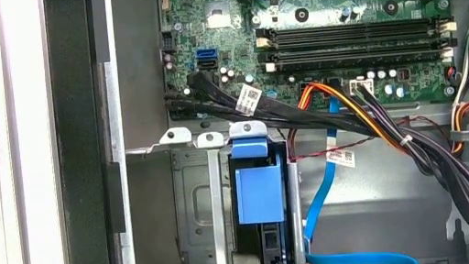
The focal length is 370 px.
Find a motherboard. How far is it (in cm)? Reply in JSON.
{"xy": [276, 6], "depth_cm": 30.7}
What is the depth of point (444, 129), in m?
0.313
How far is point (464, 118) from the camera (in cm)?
28.2
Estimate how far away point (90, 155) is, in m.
0.156
